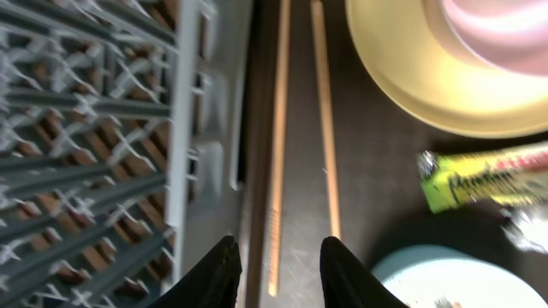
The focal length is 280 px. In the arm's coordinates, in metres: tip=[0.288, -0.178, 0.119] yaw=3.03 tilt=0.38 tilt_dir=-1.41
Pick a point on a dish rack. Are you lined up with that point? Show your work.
Dish rack: pixel (122, 85)
Going straight down, the gripper lands at: (292, 182)
Offset right in the picture ≈ -0.131 m
Offset up in the picture ≈ 0.076 m
Picture right, in the arm's axes = (cos(yaw), sin(yaw)) = (cos(3.03), sin(3.03)) = (-0.994, 0.111)
Picture up, in the arm's axes = (-sin(yaw), cos(yaw)) = (-0.111, -0.994)
Move = offset right · picture right + offset up · picture up = -0.131 · (-0.994, 0.111) + 0.076 · (-0.111, -0.994) = (0.122, -0.090) m
Target = tip + move = (0.288, -0.178) + (0.122, -0.090) = (0.410, -0.268) m
Length of the move = √(0.122² + (-0.090)²) = 0.152 m
Lined up (within 0.02 m)? 0.152 ≥ 0.02, so no
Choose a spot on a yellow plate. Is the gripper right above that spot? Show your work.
Yellow plate: pixel (478, 101)
Going straight down, the gripper lands at: (292, 182)
Offset right in the picture ≈ 0.127 m
Offset up in the picture ≈ 0.063 m
Picture right, in the arm's axes = (cos(yaw), sin(yaw)) = (cos(3.03), sin(3.03)) = (-0.994, 0.111)
Picture up, in the arm's axes = (-sin(yaw), cos(yaw)) = (-0.111, -0.994)
Move = offset right · picture right + offset up · picture up = 0.127 · (-0.994, 0.111) + 0.063 · (-0.111, -0.994) = (-0.133, -0.049) m
Target = tip + move = (0.288, -0.178) + (-0.133, -0.049) = (0.155, -0.227) m
Length of the move = √((-0.133)² + (-0.049)²) = 0.142 m
Lined up (within 0.02 m)? 0.142 ≥ 0.02, so no
